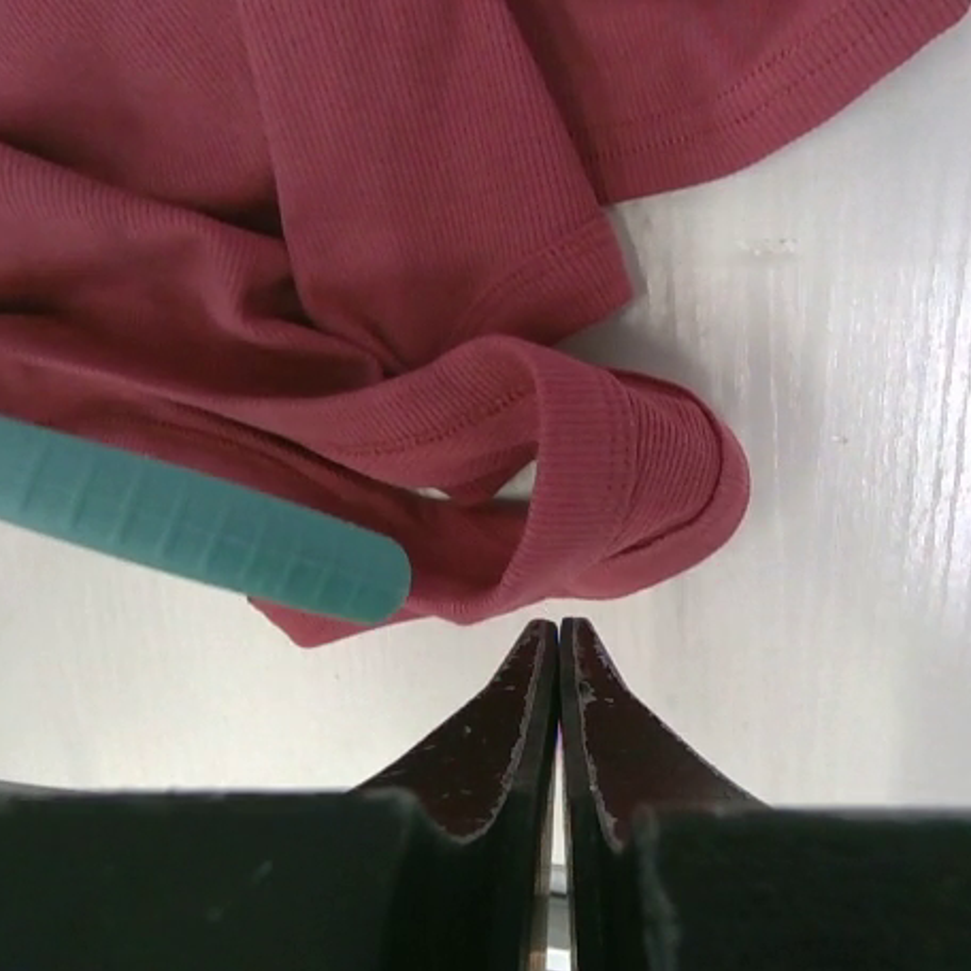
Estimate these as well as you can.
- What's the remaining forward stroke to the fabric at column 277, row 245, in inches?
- Roughly 3.4 in ahead of the tips.
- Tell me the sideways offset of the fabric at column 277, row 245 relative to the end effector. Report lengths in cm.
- Best guess: 6.4 cm to the left.
